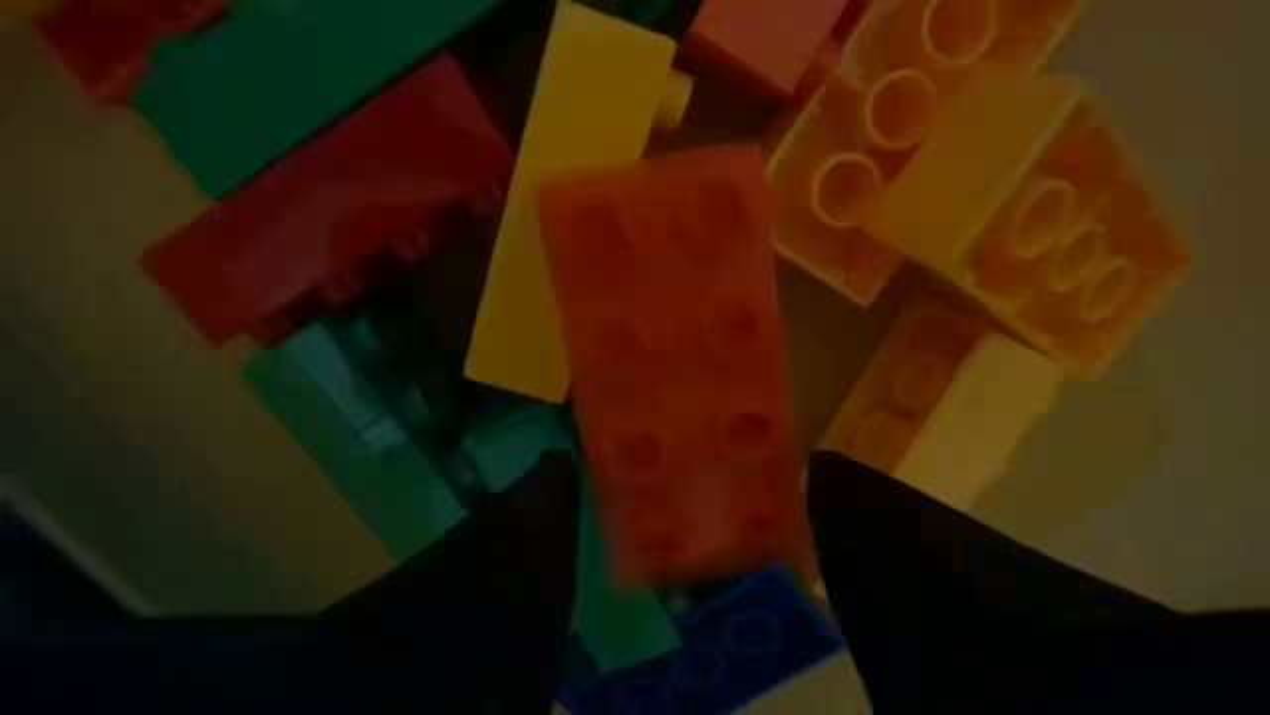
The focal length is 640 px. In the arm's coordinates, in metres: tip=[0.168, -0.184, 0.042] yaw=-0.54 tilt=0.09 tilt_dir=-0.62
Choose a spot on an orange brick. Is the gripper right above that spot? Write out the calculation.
Orange brick: pixel (671, 378)
Where the gripper would land: (698, 474)
Error right in the image ≈ -0.006 m
Error up in the image ≈ 0.021 m
Image right, in the arm's axes = (cos(yaw), sin(yaw)) = (cos(-0.54), sin(-0.54)) = (0.858, -0.514)
Image up, in the arm's axes = (-sin(yaw), cos(yaw)) = (0.514, 0.858)
Move = error right × image right + error up × image up = -0.006 × (0.858, -0.514) + 0.021 × (0.514, 0.858) = (0.006, 0.021) m
New position = tip + move = (0.168, -0.184) + (0.006, 0.021) = (0.174, -0.163) m
Length of the move = √(0.006² + 0.021²) = 0.022 m
Lined up (within 0.02 m)? 0.022 ≥ 0.02, so no
